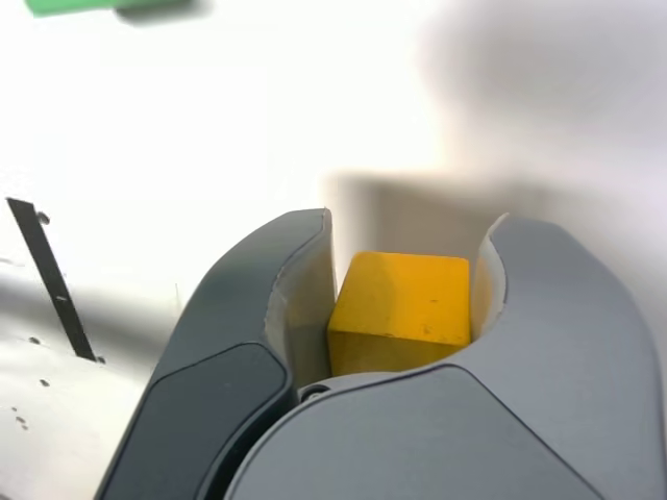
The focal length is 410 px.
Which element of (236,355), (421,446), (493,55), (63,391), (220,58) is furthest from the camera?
(63,391)

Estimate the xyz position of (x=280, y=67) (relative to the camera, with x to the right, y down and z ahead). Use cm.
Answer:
(-2.0, -7.4, 16.4)

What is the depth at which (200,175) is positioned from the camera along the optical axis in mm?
203

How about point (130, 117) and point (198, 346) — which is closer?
point (198, 346)

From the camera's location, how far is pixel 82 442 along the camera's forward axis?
0.439 meters

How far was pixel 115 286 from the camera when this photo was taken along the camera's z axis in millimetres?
272

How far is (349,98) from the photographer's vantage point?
16.4 centimetres

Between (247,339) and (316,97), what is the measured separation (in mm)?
121

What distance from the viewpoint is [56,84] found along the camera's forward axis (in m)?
0.195

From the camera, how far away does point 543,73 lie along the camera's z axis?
142mm

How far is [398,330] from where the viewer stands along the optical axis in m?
0.110

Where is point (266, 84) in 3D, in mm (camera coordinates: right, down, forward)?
(-27, -69, 169)

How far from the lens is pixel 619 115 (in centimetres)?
14.3

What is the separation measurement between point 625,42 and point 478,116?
0.049 metres

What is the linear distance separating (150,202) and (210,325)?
16.5 centimetres

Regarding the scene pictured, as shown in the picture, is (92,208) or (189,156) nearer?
(189,156)

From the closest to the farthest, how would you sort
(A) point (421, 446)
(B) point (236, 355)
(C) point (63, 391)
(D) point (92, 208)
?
(A) point (421, 446), (B) point (236, 355), (D) point (92, 208), (C) point (63, 391)

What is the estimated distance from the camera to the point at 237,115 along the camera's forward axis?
180 mm

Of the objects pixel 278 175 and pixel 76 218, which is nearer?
pixel 278 175

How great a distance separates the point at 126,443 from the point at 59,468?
59.4 cm

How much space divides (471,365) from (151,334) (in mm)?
277

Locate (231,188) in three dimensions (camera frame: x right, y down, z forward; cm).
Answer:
(-4.9, -3.1, 20.3)

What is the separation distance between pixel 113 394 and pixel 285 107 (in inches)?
12.44
